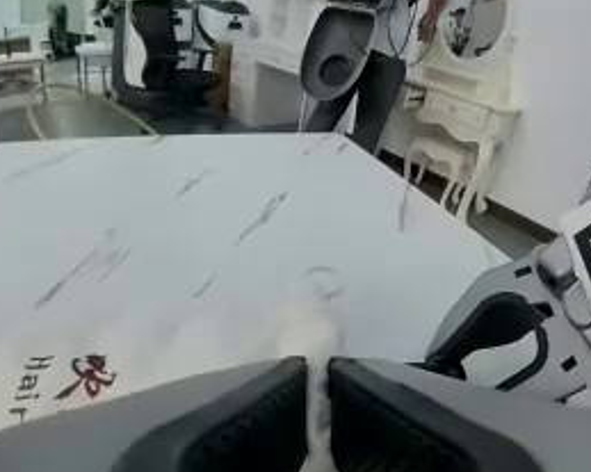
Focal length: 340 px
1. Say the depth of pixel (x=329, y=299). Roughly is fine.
Roughly 0.34 metres from the viewpoint.
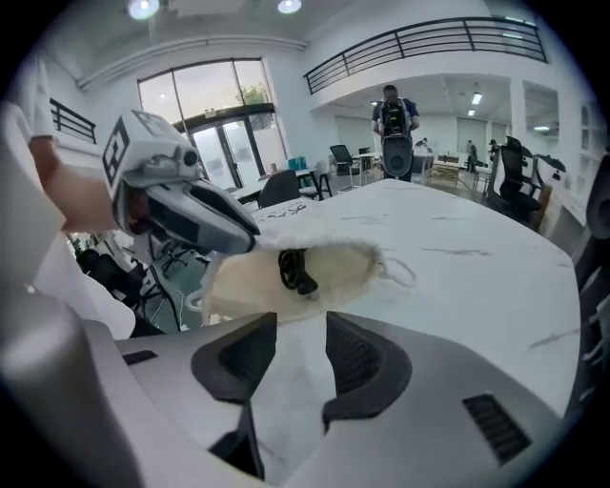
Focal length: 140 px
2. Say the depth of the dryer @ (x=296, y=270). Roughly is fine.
Roughly 0.18 metres from the viewpoint.
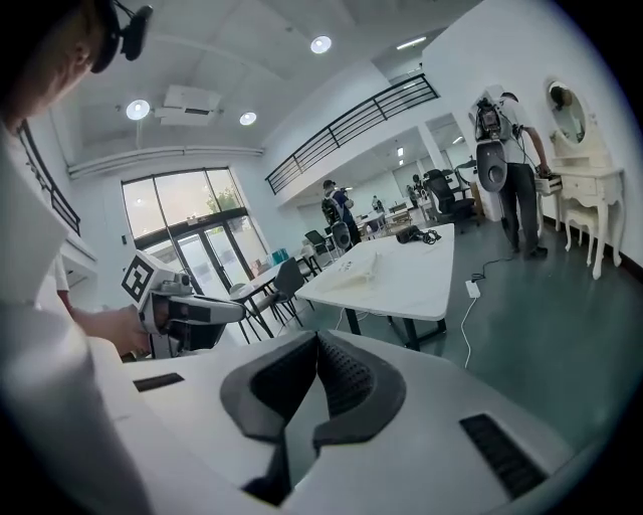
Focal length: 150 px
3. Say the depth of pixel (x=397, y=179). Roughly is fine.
Roughly 6.10 metres from the viewpoint.
